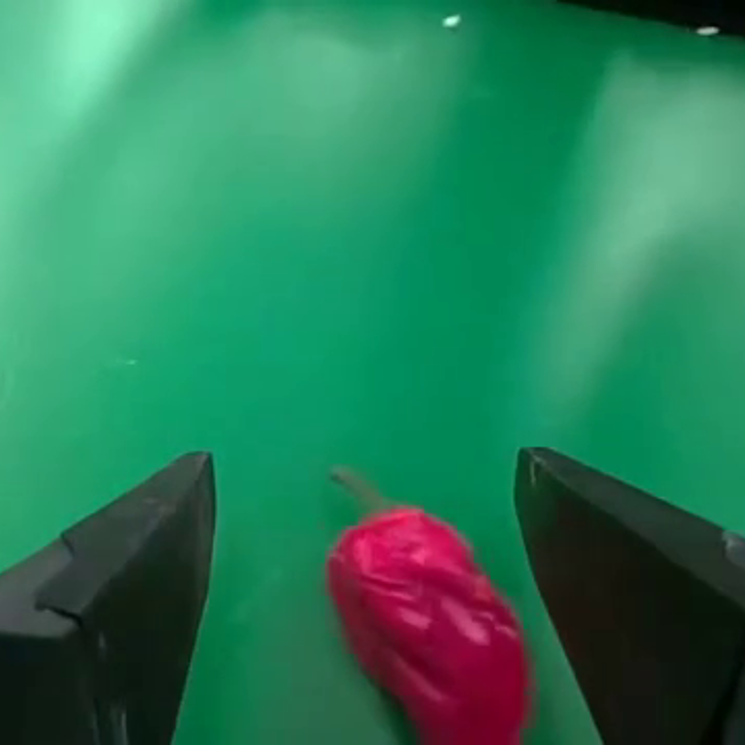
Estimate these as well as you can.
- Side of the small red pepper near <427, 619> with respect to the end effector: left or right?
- Right
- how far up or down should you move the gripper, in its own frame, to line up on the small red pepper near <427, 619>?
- 2.0 centimeters down
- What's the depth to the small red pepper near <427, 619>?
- 10.8 centimeters
